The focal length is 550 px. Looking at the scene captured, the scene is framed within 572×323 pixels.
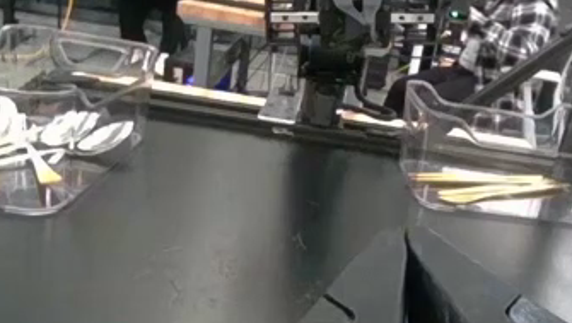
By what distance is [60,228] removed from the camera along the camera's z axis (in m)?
0.465

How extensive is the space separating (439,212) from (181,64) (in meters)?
2.494

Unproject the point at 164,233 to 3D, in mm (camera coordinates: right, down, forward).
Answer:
(-98, 59, 473)

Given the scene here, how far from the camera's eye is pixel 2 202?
1.597 feet

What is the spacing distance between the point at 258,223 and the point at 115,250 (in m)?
0.126

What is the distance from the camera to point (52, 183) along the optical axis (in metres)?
0.509

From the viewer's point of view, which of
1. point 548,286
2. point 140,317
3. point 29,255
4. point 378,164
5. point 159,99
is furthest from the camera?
point 159,99

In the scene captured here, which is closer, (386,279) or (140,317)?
(386,279)

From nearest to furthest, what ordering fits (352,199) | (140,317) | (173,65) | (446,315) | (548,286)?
(446,315)
(140,317)
(548,286)
(352,199)
(173,65)

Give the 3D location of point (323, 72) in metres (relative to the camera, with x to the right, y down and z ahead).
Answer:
(0.051, -0.117, 0.728)

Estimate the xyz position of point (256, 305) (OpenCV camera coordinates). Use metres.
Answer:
(-0.019, 0.100, 0.393)

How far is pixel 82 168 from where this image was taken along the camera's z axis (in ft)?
1.813

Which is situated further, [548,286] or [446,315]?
[548,286]

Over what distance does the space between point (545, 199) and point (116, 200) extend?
1.479 ft

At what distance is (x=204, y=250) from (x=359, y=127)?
0.378 meters

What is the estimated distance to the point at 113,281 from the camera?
40.4 cm

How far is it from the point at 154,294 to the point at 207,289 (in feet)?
0.118

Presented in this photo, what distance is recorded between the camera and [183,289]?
403 mm

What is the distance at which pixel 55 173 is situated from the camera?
1.714 ft

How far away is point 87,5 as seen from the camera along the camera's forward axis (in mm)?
4665

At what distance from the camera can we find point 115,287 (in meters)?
0.398

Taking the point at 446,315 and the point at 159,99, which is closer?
the point at 446,315

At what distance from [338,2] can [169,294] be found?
12.43 inches
